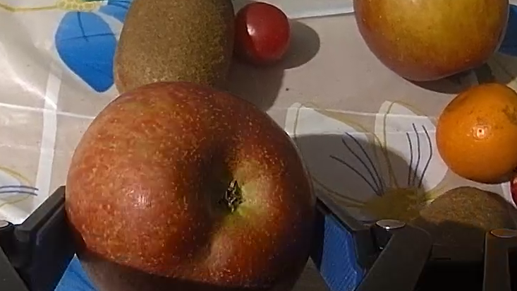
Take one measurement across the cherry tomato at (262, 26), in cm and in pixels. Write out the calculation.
Actual size ≈ 2.8 cm
Endpoints: (262, 66), (263, 2)
Size in the image = √((263 − 262)² + (66 − 2)²) = 64 px
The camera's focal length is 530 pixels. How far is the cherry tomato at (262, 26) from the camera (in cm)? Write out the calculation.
Distance from the camera = focal length × actual size / size in the image = 530 × 2.8 / 64 = 23.2 cm
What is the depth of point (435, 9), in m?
0.188
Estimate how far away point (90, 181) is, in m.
0.114
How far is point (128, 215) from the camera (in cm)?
10.7
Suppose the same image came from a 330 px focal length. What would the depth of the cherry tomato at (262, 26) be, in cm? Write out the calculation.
Distance from the camera = focal length × actual size / size in the image = 330 × 2.8 / 64 = 14.4 cm
